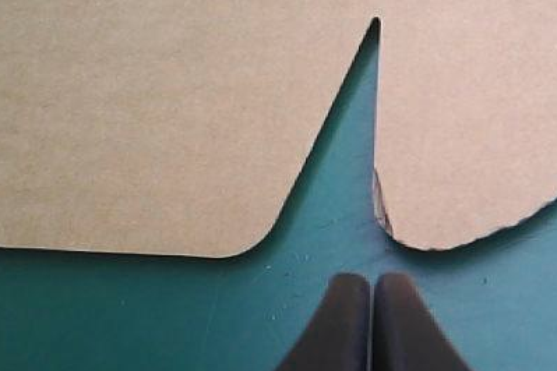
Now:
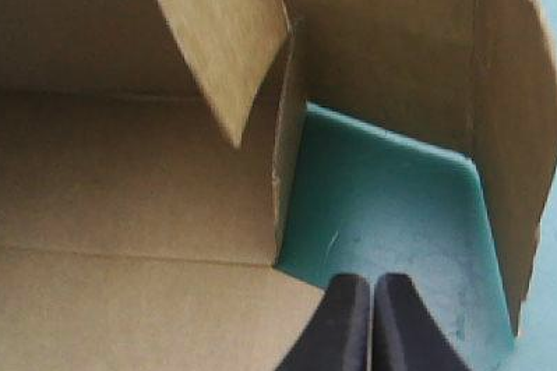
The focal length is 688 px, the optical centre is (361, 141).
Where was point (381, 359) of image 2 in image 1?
on the gripper
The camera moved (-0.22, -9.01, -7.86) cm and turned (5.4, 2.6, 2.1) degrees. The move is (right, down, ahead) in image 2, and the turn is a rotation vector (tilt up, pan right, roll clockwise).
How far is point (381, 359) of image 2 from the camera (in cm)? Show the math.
In image 1: it moves with the camera, so can't triangulate
Estimated depth ≈ 9.5 cm
